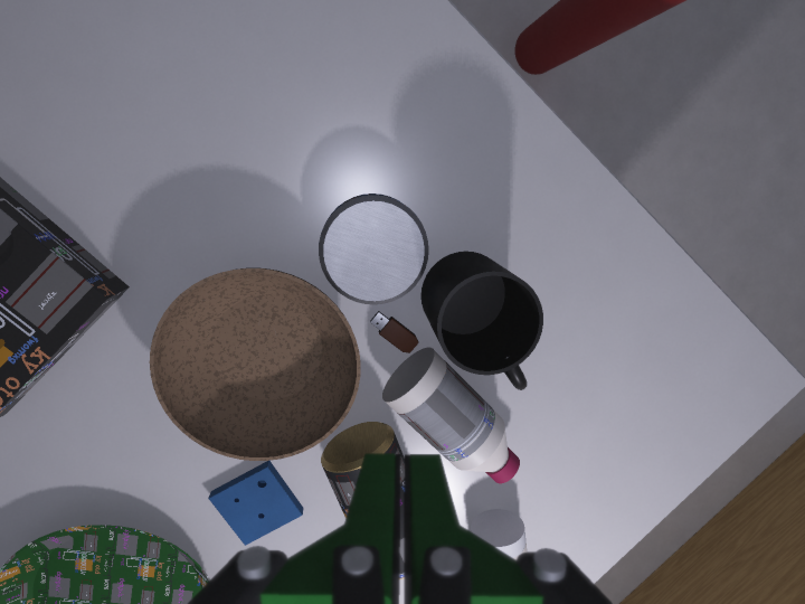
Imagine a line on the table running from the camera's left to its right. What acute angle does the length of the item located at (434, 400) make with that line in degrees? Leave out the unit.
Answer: 47
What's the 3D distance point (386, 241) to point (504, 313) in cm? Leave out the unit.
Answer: 12.2
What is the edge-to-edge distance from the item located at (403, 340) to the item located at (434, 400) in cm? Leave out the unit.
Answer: 0.4
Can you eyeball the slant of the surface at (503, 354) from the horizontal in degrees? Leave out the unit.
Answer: 90
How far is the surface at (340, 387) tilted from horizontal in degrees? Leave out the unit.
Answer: 57
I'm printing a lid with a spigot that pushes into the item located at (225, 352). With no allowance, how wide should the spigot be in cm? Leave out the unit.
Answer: 15.2
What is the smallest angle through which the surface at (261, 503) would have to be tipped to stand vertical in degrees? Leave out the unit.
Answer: 90
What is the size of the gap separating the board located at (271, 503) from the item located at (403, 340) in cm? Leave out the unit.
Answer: 15.7
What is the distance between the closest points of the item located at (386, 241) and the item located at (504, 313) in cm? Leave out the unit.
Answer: 0.9
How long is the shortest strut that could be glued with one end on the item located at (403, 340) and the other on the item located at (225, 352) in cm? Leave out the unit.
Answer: 2.8
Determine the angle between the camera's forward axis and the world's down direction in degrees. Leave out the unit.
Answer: 16
